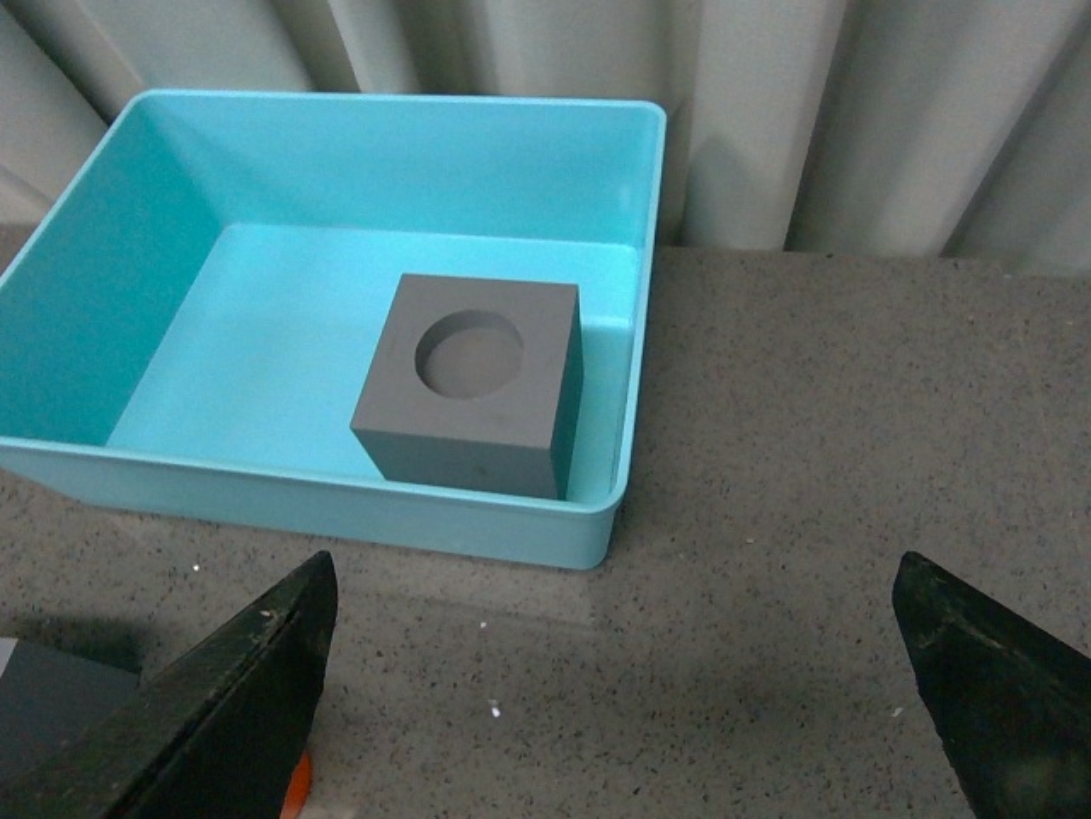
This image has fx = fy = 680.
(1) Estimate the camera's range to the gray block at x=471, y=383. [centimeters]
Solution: 31.3 centimeters
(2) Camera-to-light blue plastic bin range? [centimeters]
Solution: 43.6 centimeters
